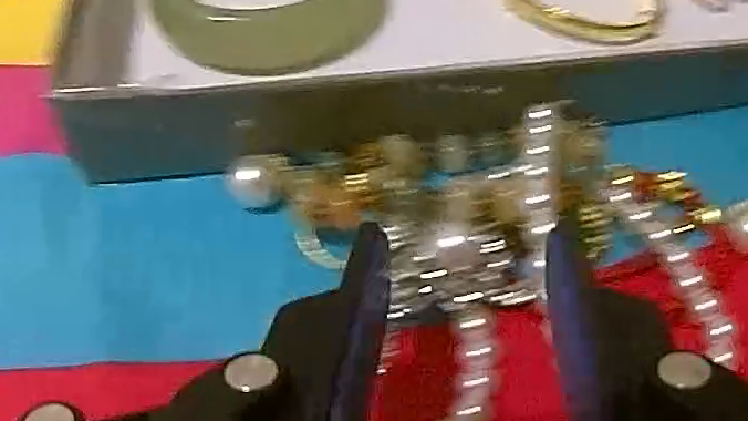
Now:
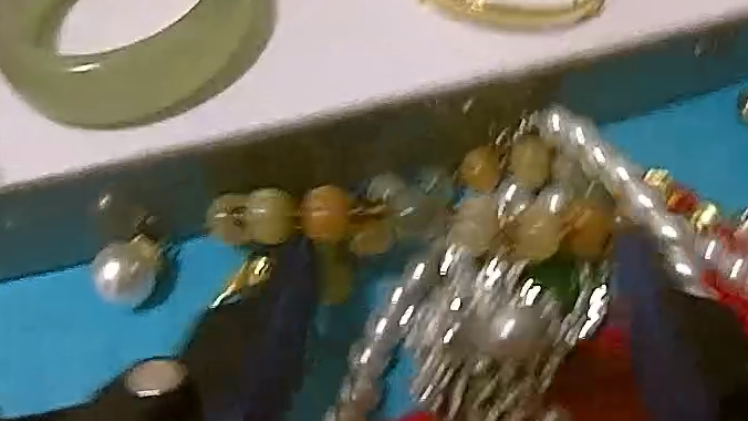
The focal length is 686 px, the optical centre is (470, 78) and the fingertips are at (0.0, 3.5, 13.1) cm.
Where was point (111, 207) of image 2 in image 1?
[248, 129]
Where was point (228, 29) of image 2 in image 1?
[349, 11]
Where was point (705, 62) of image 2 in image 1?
[736, 81]
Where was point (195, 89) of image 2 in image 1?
[318, 54]
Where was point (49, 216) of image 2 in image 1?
[195, 126]
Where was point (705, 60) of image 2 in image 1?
[736, 79]
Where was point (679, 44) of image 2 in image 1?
[714, 59]
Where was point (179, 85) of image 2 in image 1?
[305, 50]
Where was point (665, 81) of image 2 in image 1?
[703, 93]
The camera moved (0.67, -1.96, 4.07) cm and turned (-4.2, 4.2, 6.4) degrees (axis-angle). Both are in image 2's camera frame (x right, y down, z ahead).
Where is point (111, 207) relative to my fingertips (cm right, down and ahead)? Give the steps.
Match in image 1: (248, 129)
Lens distortion: too large to triangulate
Depth ~ 12.0 cm
Right of the camera ~ -7.1 cm
Down from the camera ~ 2.6 cm
From the fingertips = (right, down, depth) - fingertips = (-7.1, 2.6, 12.0) - (0.0, 3.5, 13.1) = (-7.1, -0.9, -1.1) cm
Between the fingers? no
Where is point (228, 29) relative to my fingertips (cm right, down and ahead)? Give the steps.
Match in image 1: (349, 11)
Lens distortion: too large to triangulate
Depth ~ 16.7 cm
Right of the camera ~ -6.2 cm
Down from the camera ~ -1.2 cm
From the fingertips = (right, down, depth) - fingertips = (-6.2, -1.2, 16.7) - (0.0, 3.5, 13.1) = (-6.2, -4.7, 3.6) cm
Between the fingers? no
